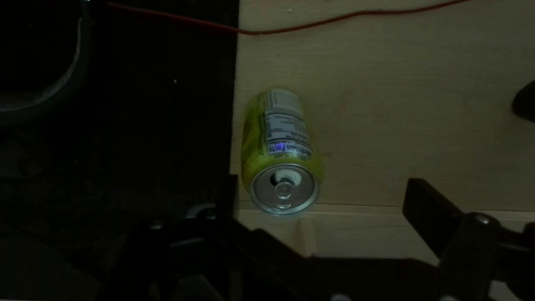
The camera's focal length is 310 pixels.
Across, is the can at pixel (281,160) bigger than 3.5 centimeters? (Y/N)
Y.
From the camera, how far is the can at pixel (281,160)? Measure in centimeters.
Somewhere near 22.2 centimeters.
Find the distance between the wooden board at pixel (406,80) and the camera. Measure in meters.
I'd estimate 0.308 meters.
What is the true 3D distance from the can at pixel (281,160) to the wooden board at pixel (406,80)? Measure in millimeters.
Just about 173 millimeters.
